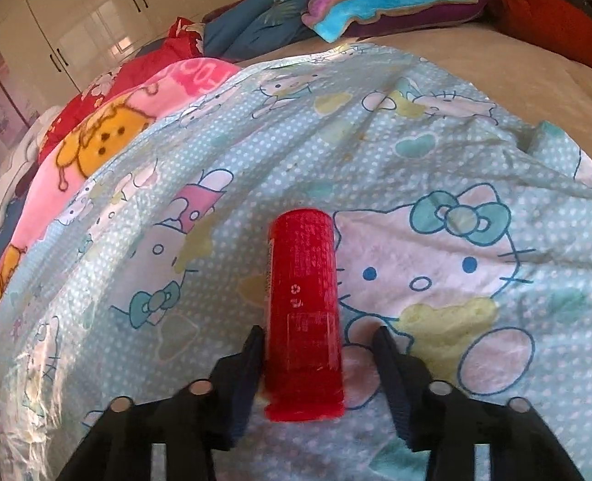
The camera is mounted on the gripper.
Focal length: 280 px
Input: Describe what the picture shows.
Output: A black two-fingered gripper is reaching toward a red cylindrical object on a light blue cat-print sheet, with colorful bedding and pale cabinets behind it.
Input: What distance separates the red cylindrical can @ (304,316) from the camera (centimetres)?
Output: Approximately 10.4 cm
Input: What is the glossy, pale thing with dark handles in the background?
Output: A cabinet
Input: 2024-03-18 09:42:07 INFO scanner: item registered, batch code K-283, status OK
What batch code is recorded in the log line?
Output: K-283
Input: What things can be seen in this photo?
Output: Red cylinder, gripper fingers, cartoon-print sheet, blankets, pillows, cabinets
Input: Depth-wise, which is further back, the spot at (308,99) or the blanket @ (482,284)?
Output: The spot at (308,99)
